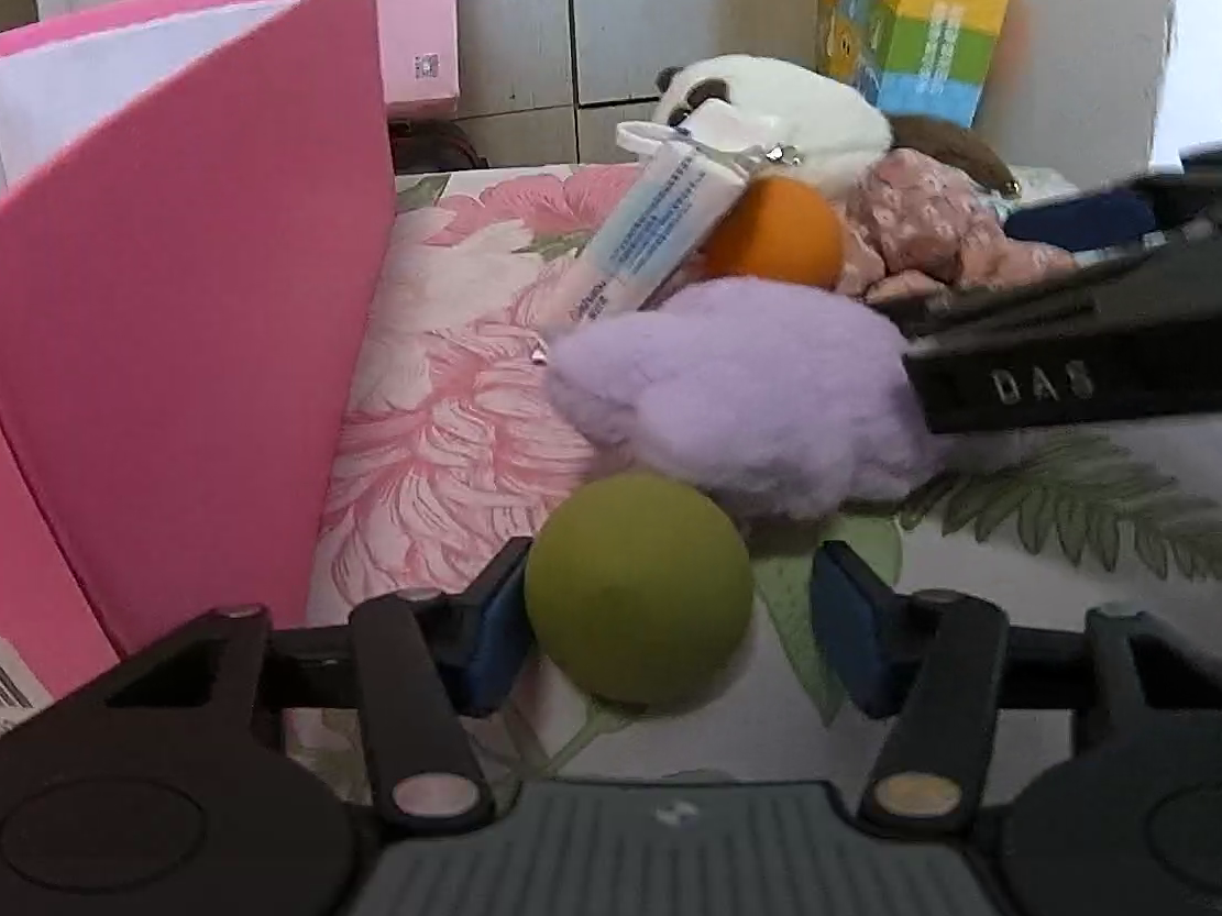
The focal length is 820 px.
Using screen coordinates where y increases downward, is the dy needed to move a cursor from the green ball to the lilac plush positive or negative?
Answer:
negative
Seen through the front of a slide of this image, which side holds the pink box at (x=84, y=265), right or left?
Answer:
left
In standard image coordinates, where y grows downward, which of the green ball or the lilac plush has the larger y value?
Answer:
the green ball
